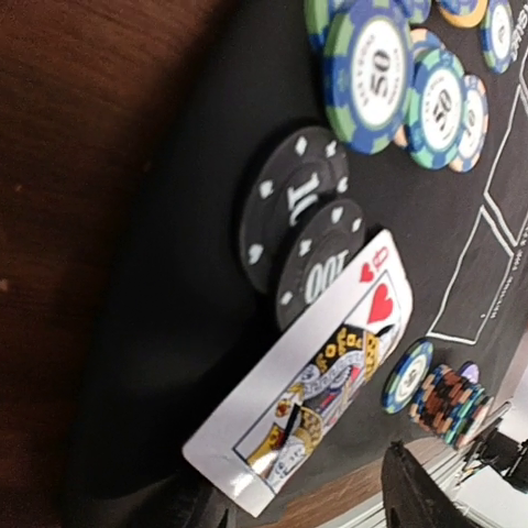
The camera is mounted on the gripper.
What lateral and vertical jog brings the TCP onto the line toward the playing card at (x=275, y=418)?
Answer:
left 0.9 cm and up 1.5 cm
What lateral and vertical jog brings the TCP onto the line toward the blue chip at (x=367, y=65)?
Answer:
right 1.2 cm and up 9.8 cm
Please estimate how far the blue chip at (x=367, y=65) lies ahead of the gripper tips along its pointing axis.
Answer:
about 2.2 cm
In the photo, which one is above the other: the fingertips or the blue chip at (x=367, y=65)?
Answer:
the blue chip at (x=367, y=65)
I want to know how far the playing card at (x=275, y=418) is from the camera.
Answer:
about 9.1 cm
